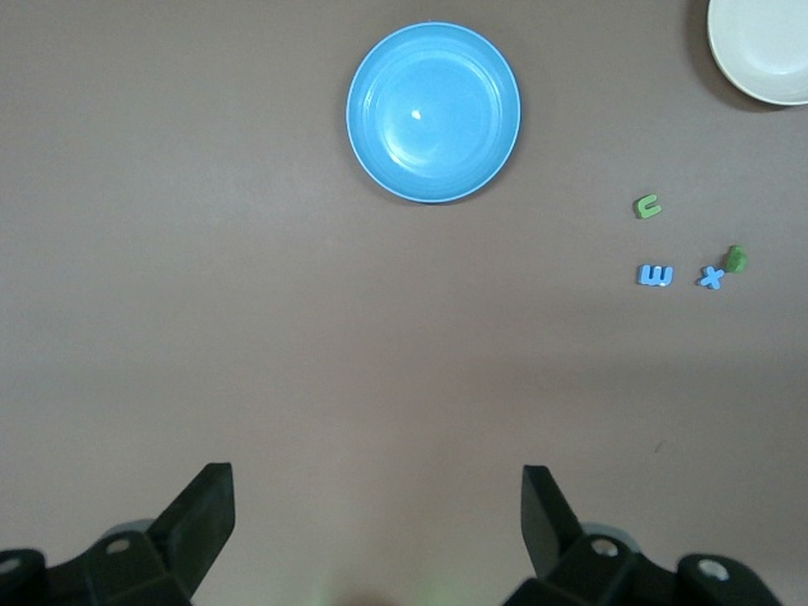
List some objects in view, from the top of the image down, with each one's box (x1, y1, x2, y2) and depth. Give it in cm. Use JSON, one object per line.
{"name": "white plate", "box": [708, 0, 808, 105], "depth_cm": 55.1}
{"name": "blue plate", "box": [346, 21, 520, 203], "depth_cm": 57.7}
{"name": "blue letter", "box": [639, 265, 674, 287], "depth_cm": 59.6}
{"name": "blue letter", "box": [699, 266, 725, 289], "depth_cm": 59.2}

